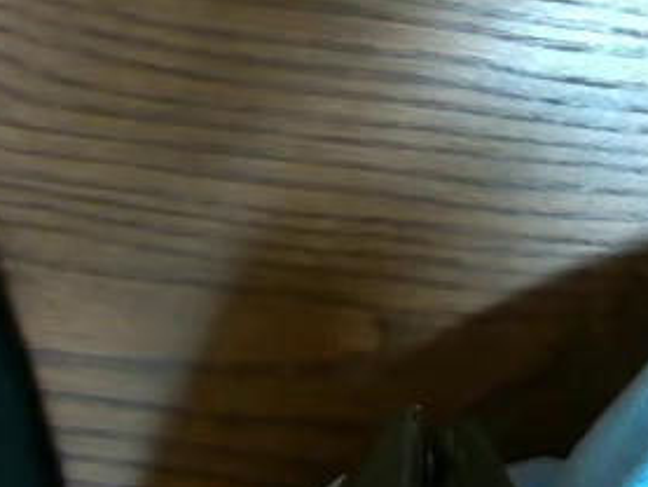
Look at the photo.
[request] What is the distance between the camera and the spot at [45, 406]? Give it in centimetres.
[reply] 17.0 centimeters
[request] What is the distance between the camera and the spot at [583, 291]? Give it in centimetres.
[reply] 14.7 centimeters
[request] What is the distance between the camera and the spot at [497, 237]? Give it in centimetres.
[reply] 14.6 centimeters
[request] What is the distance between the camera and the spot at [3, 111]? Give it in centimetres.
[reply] 15.1 centimeters
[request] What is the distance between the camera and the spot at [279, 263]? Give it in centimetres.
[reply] 15.3 centimeters
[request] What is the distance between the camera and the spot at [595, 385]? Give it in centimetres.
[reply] 15.3 centimeters
